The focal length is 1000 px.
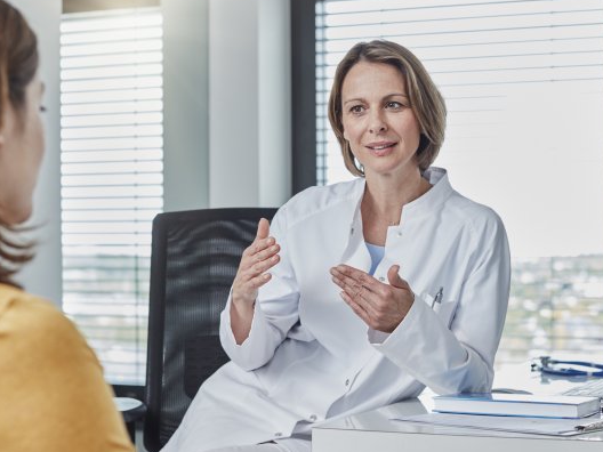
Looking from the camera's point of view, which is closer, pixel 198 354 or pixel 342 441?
pixel 342 441

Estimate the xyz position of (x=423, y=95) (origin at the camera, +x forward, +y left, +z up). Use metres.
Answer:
(2.23, -0.27, 0.29)

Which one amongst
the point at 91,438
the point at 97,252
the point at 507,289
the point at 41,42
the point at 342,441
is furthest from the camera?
the point at 97,252

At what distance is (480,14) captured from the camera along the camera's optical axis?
3.61 metres

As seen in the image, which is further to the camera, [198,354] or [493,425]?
[198,354]

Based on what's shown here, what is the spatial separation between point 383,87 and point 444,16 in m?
1.48

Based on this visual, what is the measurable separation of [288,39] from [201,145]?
20.6 inches

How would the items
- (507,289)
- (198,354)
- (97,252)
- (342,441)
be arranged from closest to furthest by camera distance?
(342,441), (507,289), (198,354), (97,252)

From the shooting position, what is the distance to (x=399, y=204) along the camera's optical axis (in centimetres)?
224

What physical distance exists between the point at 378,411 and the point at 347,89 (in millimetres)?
928

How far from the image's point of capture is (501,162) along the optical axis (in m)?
3.54

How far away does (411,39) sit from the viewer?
366cm

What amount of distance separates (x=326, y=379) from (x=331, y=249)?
298mm

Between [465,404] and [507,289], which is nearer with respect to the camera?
[465,404]

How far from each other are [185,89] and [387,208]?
63.8 inches

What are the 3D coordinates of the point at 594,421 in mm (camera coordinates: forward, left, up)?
(1438, -418, -280)

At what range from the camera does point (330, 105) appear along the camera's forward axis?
2.38 meters

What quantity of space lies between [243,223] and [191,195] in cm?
122

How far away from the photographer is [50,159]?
335cm

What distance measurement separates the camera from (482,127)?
3.58 metres

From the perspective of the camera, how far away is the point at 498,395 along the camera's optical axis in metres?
1.59

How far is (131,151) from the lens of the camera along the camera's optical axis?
379cm

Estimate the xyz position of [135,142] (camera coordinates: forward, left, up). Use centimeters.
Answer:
(378, 63, 32)
